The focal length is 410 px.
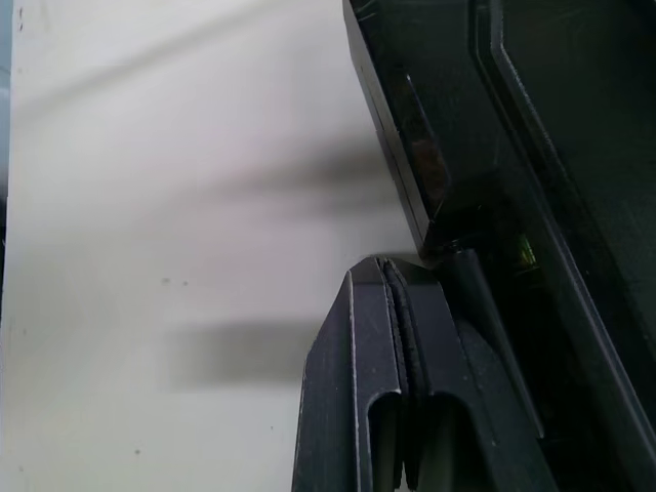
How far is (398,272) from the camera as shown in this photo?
0.08 meters

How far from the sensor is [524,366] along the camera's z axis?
6.5 cm

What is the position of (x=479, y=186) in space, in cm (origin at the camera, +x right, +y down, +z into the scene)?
(2.6, -1.0, 6.8)

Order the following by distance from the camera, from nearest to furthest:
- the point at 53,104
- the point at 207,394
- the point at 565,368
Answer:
1. the point at 565,368
2. the point at 207,394
3. the point at 53,104

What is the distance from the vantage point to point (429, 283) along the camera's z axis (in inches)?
3.04

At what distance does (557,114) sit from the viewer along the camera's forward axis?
0.07m

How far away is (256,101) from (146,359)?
0.08 m

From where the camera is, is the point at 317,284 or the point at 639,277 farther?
the point at 317,284

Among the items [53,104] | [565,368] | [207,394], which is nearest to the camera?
[565,368]

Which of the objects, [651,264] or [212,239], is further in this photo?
[212,239]

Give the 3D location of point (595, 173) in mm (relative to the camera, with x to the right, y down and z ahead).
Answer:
(46, -12, 68)

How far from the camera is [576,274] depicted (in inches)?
2.43

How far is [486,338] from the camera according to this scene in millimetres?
68

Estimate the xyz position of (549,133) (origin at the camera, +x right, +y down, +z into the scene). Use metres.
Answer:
(0.039, -0.019, 0.069)

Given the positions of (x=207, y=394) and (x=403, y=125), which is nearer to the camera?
(x=403, y=125)

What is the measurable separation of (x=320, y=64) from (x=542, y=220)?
0.09 m

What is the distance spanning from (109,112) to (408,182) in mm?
102

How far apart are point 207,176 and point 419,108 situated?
6.6 cm

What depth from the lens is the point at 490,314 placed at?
69mm

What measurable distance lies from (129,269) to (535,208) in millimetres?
100

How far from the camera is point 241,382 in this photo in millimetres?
98

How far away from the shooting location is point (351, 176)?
0.360ft
